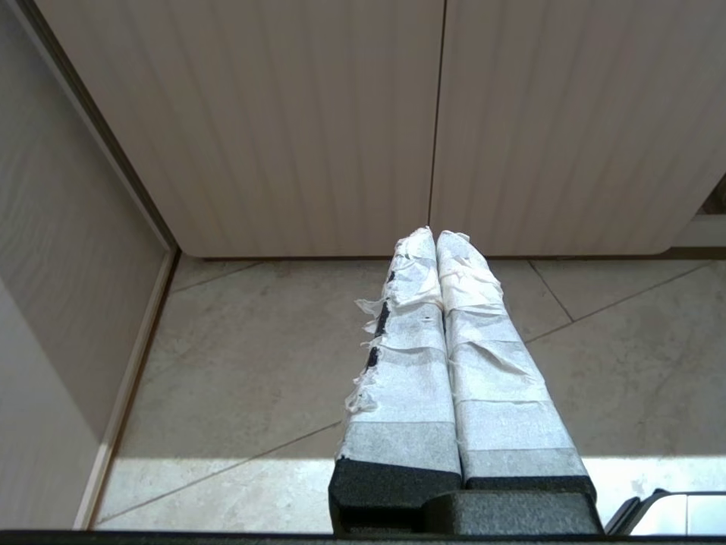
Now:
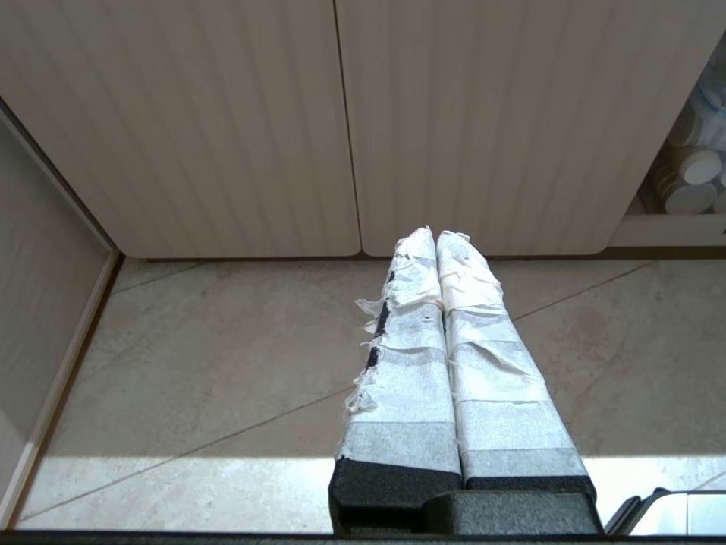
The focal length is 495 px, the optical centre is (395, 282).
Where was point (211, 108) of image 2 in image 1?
[301, 105]
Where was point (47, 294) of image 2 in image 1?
[116, 294]
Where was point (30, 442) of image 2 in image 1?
[104, 444]
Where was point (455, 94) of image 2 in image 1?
[550, 93]
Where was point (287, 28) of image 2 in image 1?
[393, 25]
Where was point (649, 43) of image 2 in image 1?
out of view
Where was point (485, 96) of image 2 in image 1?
[580, 95]
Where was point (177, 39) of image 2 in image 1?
[279, 35]
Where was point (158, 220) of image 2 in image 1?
[225, 219]
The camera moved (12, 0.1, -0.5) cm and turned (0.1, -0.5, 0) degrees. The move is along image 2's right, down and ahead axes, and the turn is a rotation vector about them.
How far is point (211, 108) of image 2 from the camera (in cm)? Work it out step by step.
Match in image 1: (301, 105)
Lens distortion: small
With the camera's turn undone = (301, 105) rotated by (-0.1, 0.5, 0) degrees = (306, 106)
Shift in x = 306 - 211 = 95 px
Pixels from centre = 306 - 395 = -89 px
Depth = (focal length · move right - pixels from centre · move ahead) / shift = (495 · 12 - (-89) · (-0.5)) / 95 = (5940 - 44.5) / 95 = 5895.5 / 95 = 62.1 cm
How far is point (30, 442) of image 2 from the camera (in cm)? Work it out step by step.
Match in image 1: (104, 444)
Lens distortion: small
With the camera's turn undone = (104, 444) rotated by (-0.1, 0.5, 0) degrees = (110, 444)
Shift in x = 110 - 30 = 80 px
Pixels from centre = 110 - 395 = -285 px
Depth = (focal length · move right - pixels from centre · move ahead) / shift = (495 · 12 - (-285) · (-0.5)) / 80 = (5940 - 142.5) / 80 = 5797.5 / 80 = 72.5 cm
